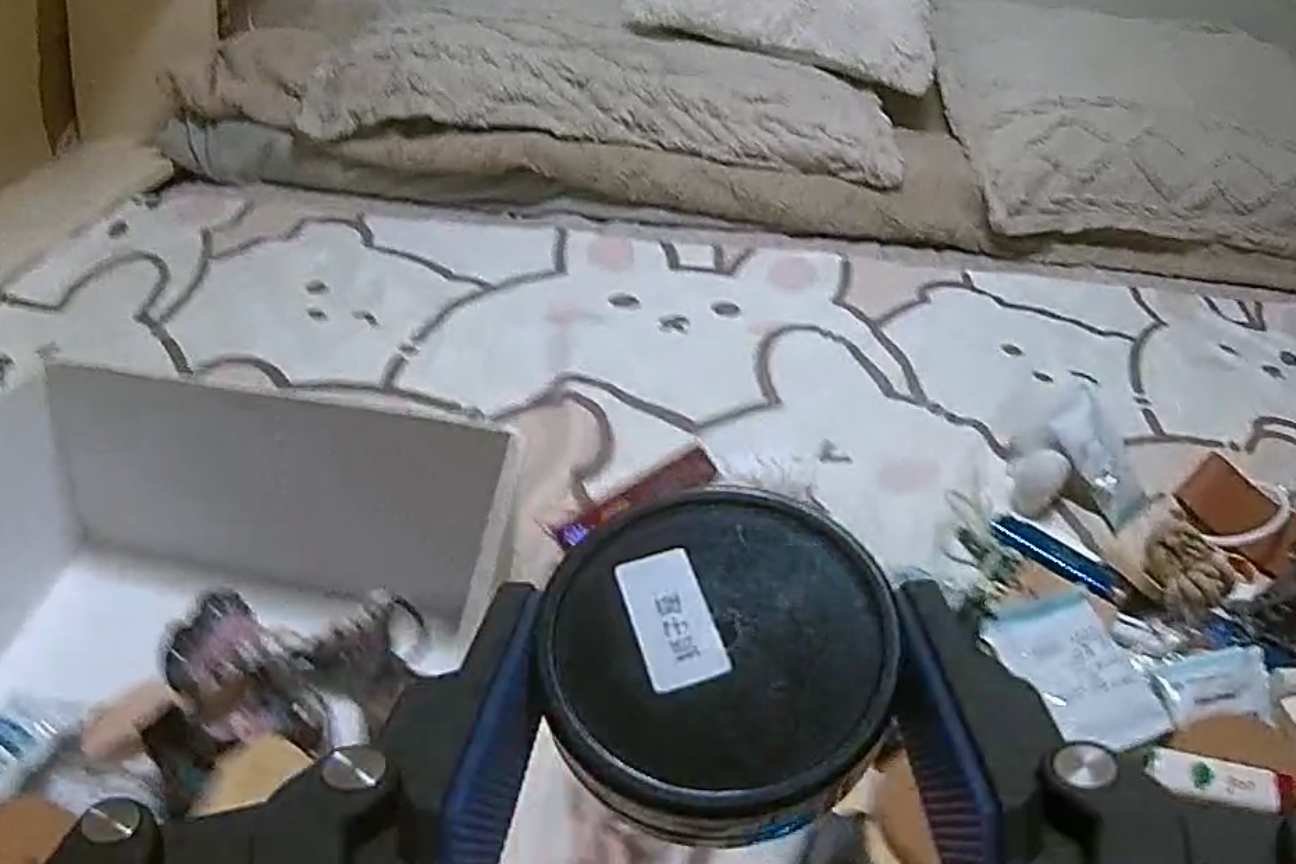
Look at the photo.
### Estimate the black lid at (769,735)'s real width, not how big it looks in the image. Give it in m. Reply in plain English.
Close to 0.047 m.

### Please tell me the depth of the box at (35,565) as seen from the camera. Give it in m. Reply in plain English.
Looks like 0.333 m.

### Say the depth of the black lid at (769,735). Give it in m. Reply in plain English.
Roughly 0.099 m from the viewpoint.

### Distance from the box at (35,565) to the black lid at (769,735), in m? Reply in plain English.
Close to 0.428 m.

